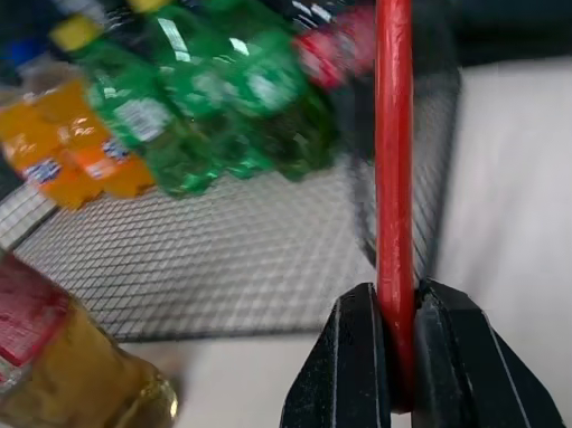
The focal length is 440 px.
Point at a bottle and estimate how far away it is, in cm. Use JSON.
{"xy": [129, 100], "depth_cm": 33.3}
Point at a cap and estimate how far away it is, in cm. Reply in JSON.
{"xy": [77, 31], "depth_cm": 31.1}
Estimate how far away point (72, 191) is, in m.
0.467
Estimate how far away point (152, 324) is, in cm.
27.7
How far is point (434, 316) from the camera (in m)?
0.079
